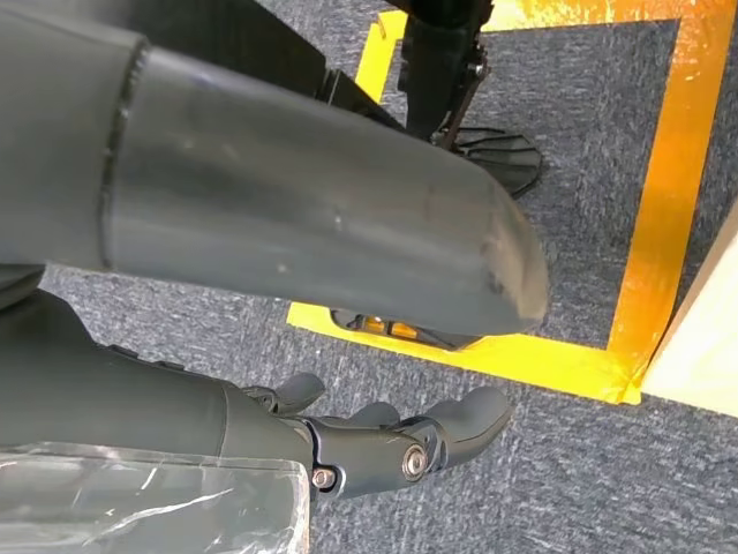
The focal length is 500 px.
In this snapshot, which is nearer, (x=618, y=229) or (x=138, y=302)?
(x=618, y=229)

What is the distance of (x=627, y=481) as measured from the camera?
1.801 ft

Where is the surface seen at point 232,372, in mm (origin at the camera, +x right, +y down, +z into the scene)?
(-231, 162, 843)

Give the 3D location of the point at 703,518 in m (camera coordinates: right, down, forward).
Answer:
(0.353, 0.255, 0.510)

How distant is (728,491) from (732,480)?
0.039 feet

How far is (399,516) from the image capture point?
654mm

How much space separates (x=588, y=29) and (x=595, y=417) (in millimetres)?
546

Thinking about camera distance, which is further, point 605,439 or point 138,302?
point 138,302

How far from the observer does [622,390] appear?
0.57m

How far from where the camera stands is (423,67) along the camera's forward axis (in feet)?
1.39

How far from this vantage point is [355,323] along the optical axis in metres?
0.74

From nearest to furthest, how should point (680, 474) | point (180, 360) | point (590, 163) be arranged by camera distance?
1. point (680, 474)
2. point (590, 163)
3. point (180, 360)

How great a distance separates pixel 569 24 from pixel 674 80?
179 mm

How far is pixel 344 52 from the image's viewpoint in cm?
91.3

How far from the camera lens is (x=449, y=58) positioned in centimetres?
40.8

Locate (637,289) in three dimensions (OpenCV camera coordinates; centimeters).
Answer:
(32.6, 1.5, 59.6)

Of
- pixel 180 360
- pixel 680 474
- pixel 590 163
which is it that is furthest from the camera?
pixel 180 360

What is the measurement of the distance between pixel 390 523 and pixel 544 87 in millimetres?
651

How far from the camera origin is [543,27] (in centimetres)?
75.0

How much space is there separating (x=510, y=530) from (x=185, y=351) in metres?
0.62

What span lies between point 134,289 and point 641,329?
90.9 cm

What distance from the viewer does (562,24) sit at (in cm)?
73.7

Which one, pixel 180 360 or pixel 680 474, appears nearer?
pixel 680 474
